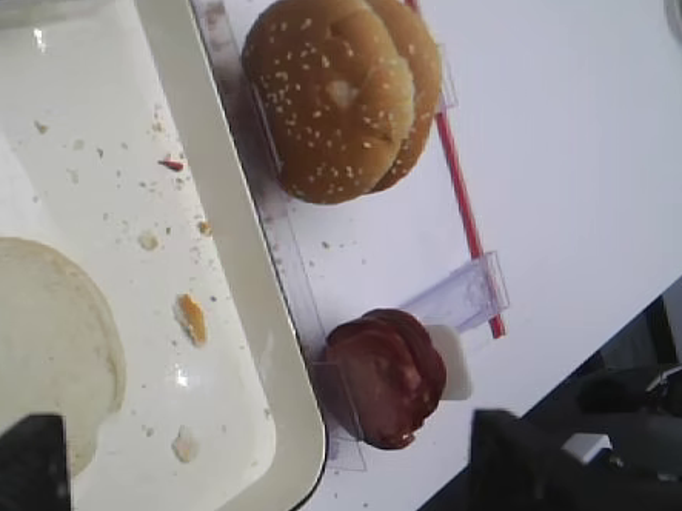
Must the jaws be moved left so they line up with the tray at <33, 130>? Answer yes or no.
yes

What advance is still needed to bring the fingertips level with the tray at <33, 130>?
~18.6 centimetres

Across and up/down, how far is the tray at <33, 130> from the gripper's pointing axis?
left by 8.7 centimetres / up by 2.2 centimetres

